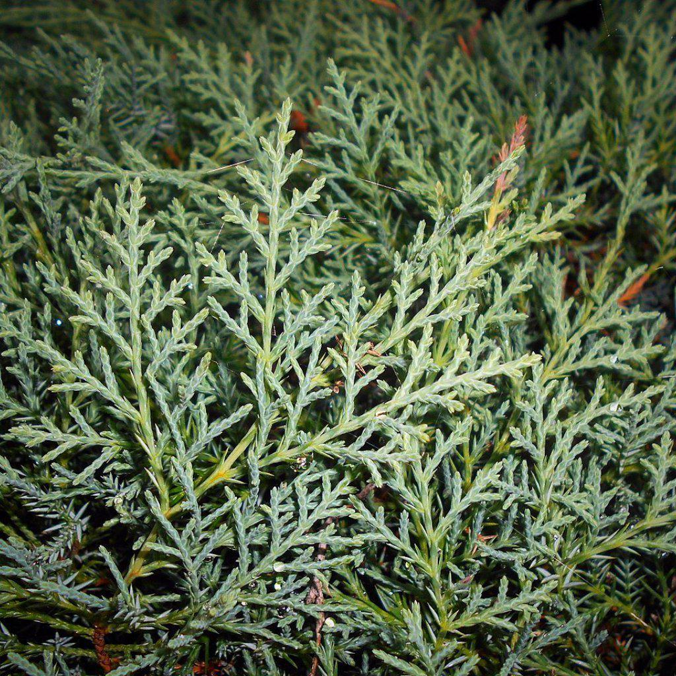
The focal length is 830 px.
### Which is at a greater distance from the camera, the orange-tinted sprig at (506,175) or the spot at (585,235)?
It would be the spot at (585,235).

### what depth is the spot at (410,575) at
I need it in meters.
I'd say 0.18m.

### Report the depth value at the spot at (561,511). I need it in meters.
0.19m.

### What distance separates the spot at (315,211) from the camera, in meters?
0.21m.

